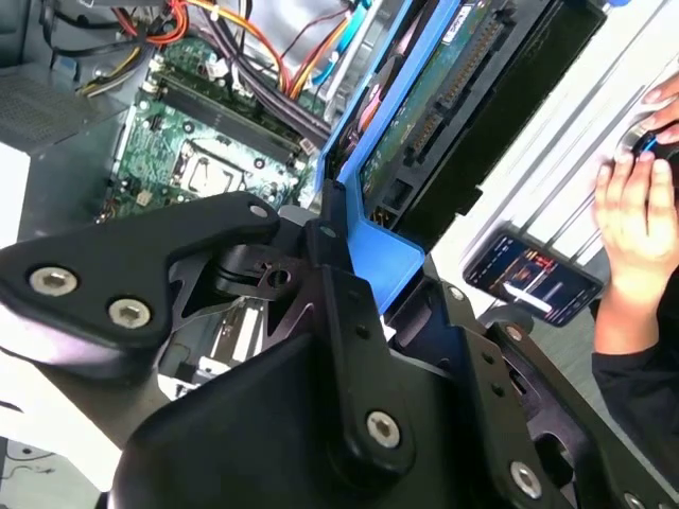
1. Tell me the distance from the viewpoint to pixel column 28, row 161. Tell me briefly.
Approximately 27.4 cm.
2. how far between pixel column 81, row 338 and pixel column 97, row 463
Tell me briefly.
roughly 2.1 cm
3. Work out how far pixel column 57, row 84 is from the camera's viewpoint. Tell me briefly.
I'd estimate 36.8 cm.
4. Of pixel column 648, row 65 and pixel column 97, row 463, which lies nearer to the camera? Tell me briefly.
Pixel column 97, row 463 is the nearer one.
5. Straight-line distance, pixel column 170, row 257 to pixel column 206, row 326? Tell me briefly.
My estimate is 37.9 cm.
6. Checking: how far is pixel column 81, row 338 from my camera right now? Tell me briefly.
Roughly 6.1 cm.
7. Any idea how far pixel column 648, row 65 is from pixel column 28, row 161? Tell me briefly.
Estimated: 52.1 cm.
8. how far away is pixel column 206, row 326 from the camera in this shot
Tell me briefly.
It's roughly 43.8 cm from the lens.
